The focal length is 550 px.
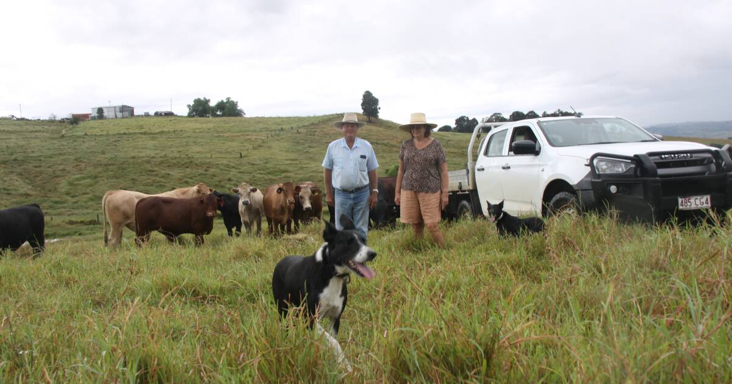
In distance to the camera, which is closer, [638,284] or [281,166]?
[638,284]

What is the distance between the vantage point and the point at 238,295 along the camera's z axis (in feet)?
17.3

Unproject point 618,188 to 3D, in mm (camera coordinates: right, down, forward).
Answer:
(2857, -38, 6234)

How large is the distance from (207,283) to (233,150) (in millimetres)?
44120

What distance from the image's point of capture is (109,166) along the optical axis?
34.6 m

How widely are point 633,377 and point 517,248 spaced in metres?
3.79

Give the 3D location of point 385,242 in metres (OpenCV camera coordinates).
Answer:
(0.27, 0.69, 7.45)

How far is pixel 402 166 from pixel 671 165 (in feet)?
10.3

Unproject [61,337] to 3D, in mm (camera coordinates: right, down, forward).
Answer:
(-1859, 887, 3357)

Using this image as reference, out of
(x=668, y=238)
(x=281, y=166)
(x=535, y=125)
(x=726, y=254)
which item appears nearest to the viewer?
(x=726, y=254)

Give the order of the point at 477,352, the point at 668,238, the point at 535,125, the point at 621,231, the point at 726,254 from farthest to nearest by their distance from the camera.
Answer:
1. the point at 535,125
2. the point at 621,231
3. the point at 668,238
4. the point at 726,254
5. the point at 477,352

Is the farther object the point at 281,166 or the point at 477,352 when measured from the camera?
the point at 281,166

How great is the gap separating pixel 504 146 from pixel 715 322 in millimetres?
6188

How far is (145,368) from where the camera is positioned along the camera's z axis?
2736 mm

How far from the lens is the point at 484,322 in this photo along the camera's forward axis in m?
3.00

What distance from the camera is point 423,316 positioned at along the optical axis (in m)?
3.08

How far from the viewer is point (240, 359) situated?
272 centimetres

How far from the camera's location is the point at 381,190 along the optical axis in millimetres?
13023

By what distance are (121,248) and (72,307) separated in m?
5.34

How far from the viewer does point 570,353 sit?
2570 mm

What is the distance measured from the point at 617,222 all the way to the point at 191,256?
17.7ft

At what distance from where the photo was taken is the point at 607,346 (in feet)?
7.14

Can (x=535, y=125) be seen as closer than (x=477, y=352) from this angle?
No
